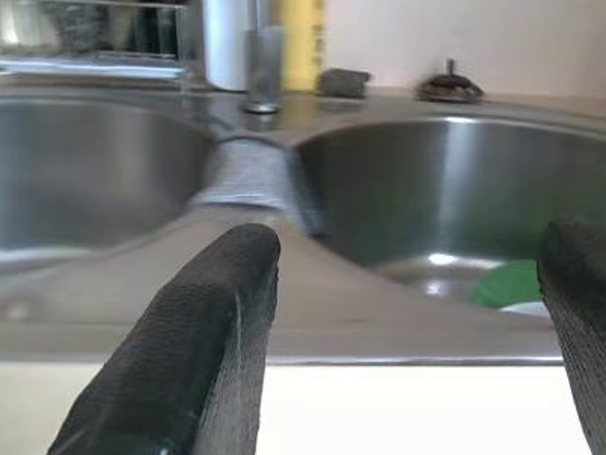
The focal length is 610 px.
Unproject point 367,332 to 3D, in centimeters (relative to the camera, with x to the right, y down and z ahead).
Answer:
(2.7, 4.4, 25.8)

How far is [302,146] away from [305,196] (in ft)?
0.218

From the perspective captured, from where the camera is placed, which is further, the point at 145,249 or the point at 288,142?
the point at 288,142

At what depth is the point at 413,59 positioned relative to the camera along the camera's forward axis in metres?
0.691

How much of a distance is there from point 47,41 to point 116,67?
8.4 cm

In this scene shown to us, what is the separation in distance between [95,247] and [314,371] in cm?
49.3

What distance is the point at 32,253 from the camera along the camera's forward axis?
647 millimetres

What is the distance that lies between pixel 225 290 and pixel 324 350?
0.172 metres

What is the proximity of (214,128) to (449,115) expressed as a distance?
0.799 feet

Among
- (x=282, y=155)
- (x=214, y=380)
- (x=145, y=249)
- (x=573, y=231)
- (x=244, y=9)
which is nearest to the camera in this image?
(x=214, y=380)

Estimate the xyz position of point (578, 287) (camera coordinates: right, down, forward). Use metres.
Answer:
(0.039, 0.008, 0.083)

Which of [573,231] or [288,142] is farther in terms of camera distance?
[288,142]

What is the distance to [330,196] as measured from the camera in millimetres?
580

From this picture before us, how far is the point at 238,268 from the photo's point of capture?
8.4cm

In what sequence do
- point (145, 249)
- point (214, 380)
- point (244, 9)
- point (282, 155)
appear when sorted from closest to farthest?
point (214, 380) → point (145, 249) → point (282, 155) → point (244, 9)

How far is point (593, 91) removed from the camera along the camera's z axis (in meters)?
0.710

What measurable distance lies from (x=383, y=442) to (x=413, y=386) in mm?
30

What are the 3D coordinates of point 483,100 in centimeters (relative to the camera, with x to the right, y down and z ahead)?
(20.3, -14.3, 66.6)

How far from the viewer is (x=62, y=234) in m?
0.659

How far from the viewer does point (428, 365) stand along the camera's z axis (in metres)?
0.232

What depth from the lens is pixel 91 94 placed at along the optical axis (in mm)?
631

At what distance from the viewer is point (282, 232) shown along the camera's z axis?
358mm

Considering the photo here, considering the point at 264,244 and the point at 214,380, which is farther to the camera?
the point at 264,244
